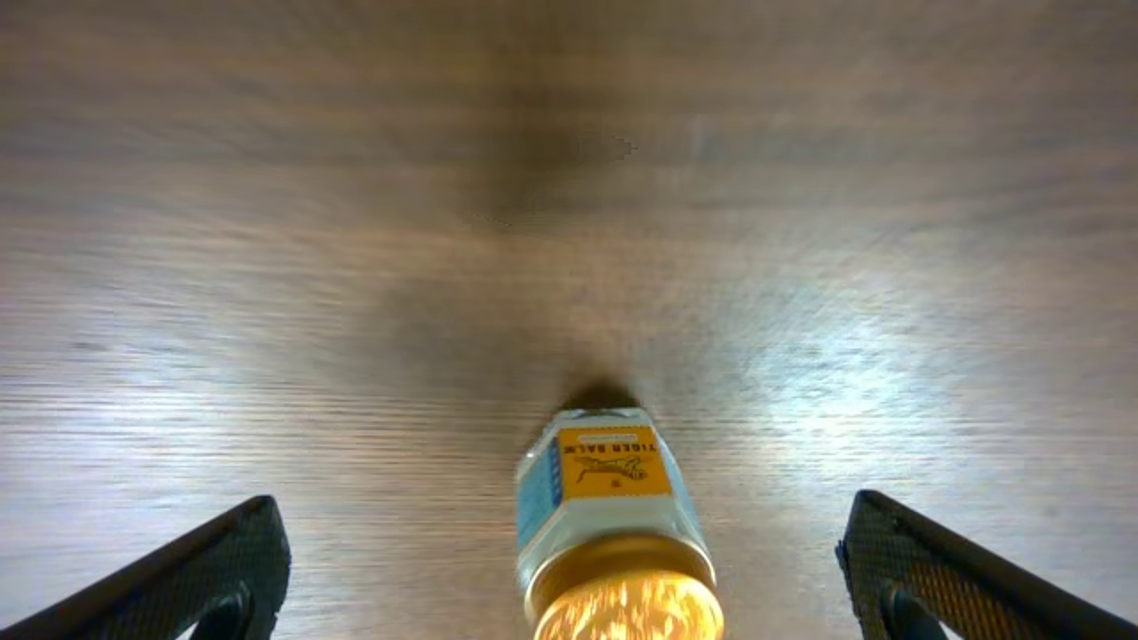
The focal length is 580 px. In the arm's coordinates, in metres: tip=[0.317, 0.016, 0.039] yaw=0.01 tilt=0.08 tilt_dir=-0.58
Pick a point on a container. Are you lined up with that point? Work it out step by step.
Container: at (614, 560)
Where the gripper would land: (552, 362)
Offset right in the image ~ 0.010 m
Offset up in the image ~ -0.016 m
Image right, in the arm's axes = (cos(yaw), sin(yaw)) = (cos(0.01), sin(0.01)) = (1.000, 0.010)
Image up, in the arm's axes = (-sin(yaw), cos(yaw)) = (-0.010, 1.000)
Move = offset right * image right + offset up * image up = 0.010 * (1.000, 0.010) + (-0.016) * (-0.010, 1.000) = (0.010, -0.016) m
New position = tip + move = (0.317, 0.016) + (0.010, -0.016) = (0.327, 0.000) m
Distance to move = sqrt(0.010**2 + (-0.016)**2) = 0.019 m
Lined up (within 0.02 m)? 0.019 < 0.02, so yes
